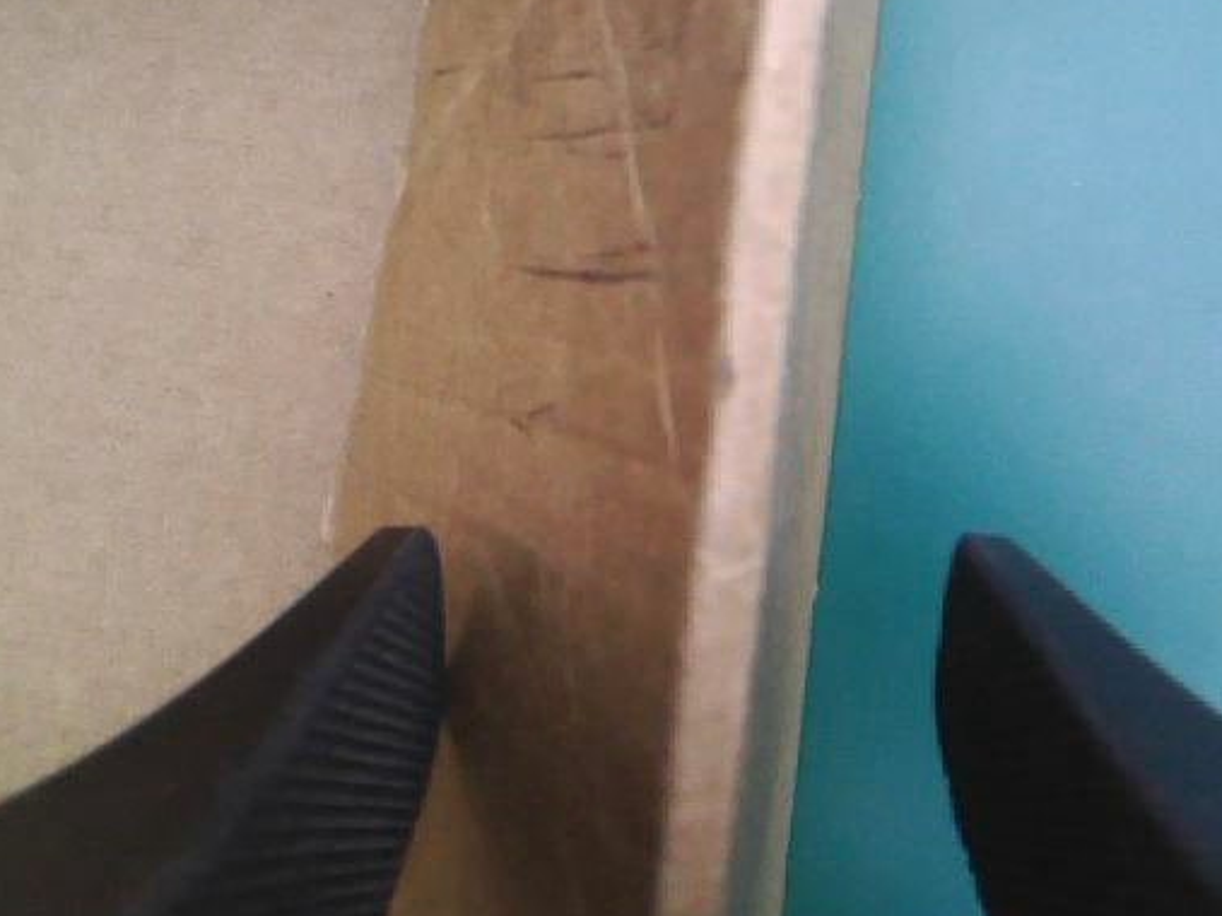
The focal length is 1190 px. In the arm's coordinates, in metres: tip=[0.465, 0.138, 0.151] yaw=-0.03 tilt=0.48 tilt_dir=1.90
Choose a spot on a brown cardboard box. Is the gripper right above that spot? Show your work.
Brown cardboard box: at (165, 47)
Spot straight below the gripper: (692, 616)
Gap right in the picture ≈ -0.106 m
Gap up in the picture ≈ 0.082 m
Picture right, in the arm's axes = (cos(yaw), sin(yaw)) = (cos(-0.03), sin(-0.03)) = (1.000, -0.030)
Picture up, in the arm's axes = (-sin(yaw), cos(yaw)) = (0.030, 1.000)
Move = gap right * picture right + gap up * picture up = -0.106 * (1.000, -0.030) + 0.082 * (0.030, 1.000) = (-0.104, 0.085) m
New position = tip + move = (0.465, 0.138) + (-0.104, 0.085) = (0.361, 0.223) m
Length of the move = sqrt((-0.104)^2 + 0.085^2) = 0.134 m
Lined up (within 0.02 m)? 0.134 >= 0.02, so no
